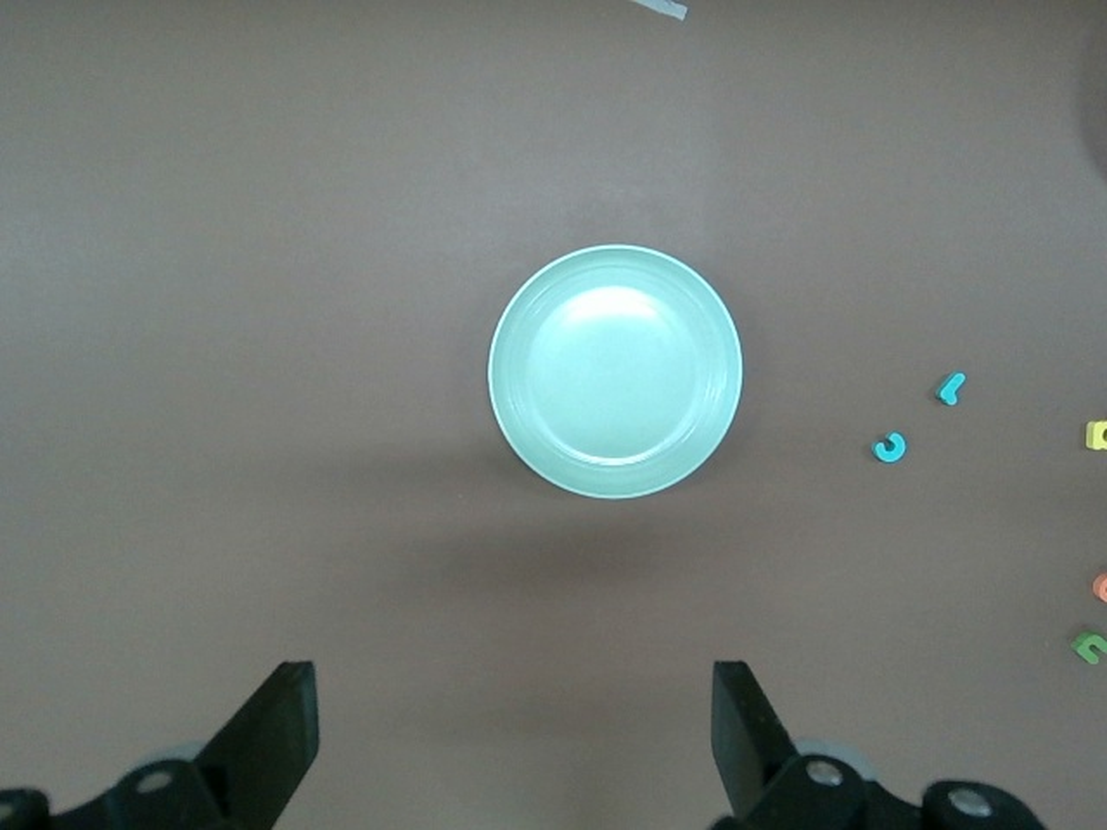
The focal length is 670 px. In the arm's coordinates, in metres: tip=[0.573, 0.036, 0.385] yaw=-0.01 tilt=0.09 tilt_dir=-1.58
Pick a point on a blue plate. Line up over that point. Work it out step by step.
Blue plate: at (616, 353)
Going straight down, the gripper lands at: (546, 415)
Error right in the picture ≈ 0.057 m
Error up in the picture ≈ 0.049 m
Picture right, in the arm's axes = (cos(yaw), sin(yaw)) = (cos(-0.01), sin(-0.01)) = (1.000, -0.010)
Picture up, in the arm's axes = (-sin(yaw), cos(yaw)) = (0.010, 1.000)
Move = error right × picture right + error up × picture up = 0.057 × (1.000, -0.010) + 0.049 × (0.010, 1.000) = (0.057, 0.048) m
Target = tip + move = (0.573, 0.036) + (0.057, 0.048) = (0.630, 0.084) m
Distance to move = √(0.057² + 0.048²) = 0.075 m
Lined up before moving (within 0.02 m)? 0.075 ≥ 0.02, so no
